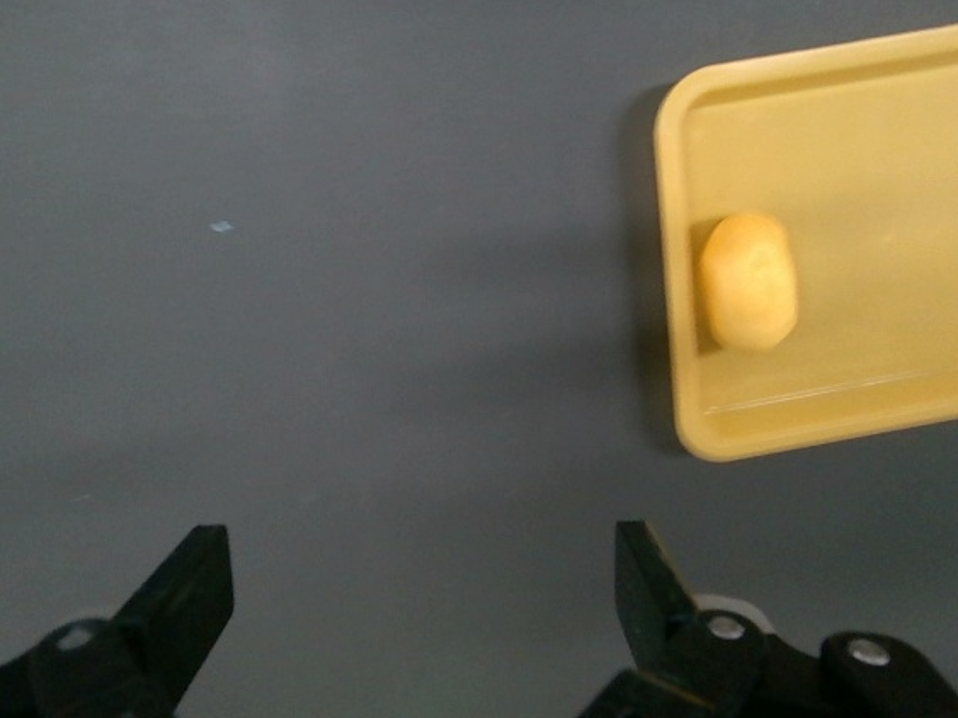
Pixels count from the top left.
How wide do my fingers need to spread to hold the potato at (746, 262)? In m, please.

0.056 m

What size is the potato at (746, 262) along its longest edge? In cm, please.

8.9 cm

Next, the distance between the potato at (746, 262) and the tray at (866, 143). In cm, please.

13.0 cm

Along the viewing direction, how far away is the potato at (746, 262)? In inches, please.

15.8 in

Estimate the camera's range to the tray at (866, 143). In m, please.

0.433 m

